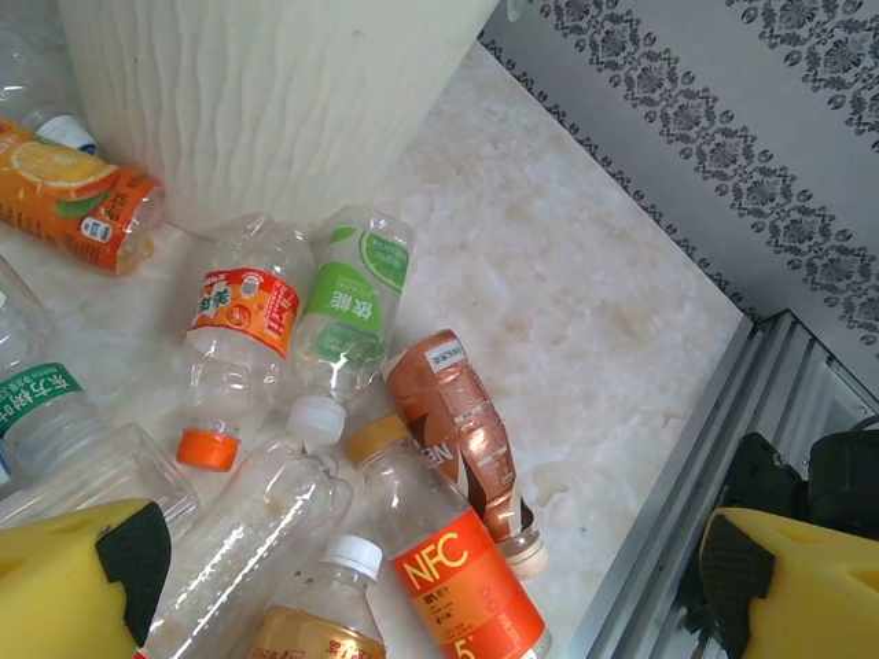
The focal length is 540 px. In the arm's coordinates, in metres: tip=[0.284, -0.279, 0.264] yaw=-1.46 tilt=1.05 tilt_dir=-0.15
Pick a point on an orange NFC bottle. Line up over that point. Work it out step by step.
Orange NFC bottle: at (474, 607)
Spot straight below the gripper: (251, 607)
Gap right in the image ≈ 0.110 m
Gap up in the image ≈ 0.003 m
Image right, in the arm's axes = (cos(yaw), sin(yaw)) = (cos(-1.46), sin(-1.46)) = (0.111, -0.994)
Image up, in the arm's axes = (-sin(yaw), cos(yaw)) = (0.994, 0.111)
Move = gap right * image right + gap up * image up = 0.110 * (0.111, -0.994) + 0.003 * (0.994, 0.111) = (0.015, -0.109) m
Target = tip + move = (0.284, -0.279) + (0.015, -0.109) = (0.299, -0.388) m
Length of the move = sqrt(0.015^2 + (-0.109)^2) = 0.110 m
Already lined up (within 0.02 m)? 0.110 >= 0.02, so no
